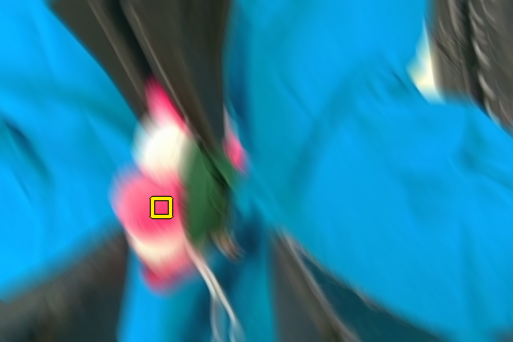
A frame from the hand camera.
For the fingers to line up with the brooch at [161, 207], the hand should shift 10 millimetres left.
